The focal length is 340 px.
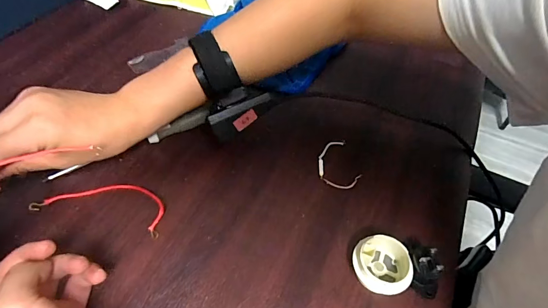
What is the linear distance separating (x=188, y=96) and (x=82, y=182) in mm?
131

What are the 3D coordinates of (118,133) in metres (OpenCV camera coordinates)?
(-0.132, -0.017, 0.292)

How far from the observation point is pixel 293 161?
1.158ft

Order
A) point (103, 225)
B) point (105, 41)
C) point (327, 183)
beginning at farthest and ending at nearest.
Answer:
point (105, 41), point (327, 183), point (103, 225)

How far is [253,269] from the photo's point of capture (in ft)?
0.934

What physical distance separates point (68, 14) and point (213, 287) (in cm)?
45.1

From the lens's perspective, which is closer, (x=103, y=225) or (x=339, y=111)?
(x=103, y=225)

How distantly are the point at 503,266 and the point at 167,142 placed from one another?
311mm

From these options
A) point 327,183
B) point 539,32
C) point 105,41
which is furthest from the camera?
point 105,41

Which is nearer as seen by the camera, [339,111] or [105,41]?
[339,111]

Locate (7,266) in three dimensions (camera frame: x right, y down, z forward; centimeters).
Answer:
(-17.6, 7.4, 22.6)

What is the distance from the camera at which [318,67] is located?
43.9 cm

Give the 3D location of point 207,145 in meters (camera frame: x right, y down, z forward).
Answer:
(-0.069, -0.009, 0.355)

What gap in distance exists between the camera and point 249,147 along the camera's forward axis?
0.354 metres

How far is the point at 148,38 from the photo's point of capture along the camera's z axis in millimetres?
478

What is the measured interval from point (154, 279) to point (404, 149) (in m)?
0.280

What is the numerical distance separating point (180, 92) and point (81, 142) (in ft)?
0.295

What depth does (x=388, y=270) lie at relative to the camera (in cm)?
28.8

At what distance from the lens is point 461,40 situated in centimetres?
26.6

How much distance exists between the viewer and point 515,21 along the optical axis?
23.9 centimetres

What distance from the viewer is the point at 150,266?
28.1 centimetres

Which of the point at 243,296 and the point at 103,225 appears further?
the point at 103,225

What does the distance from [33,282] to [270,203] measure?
0.185 meters
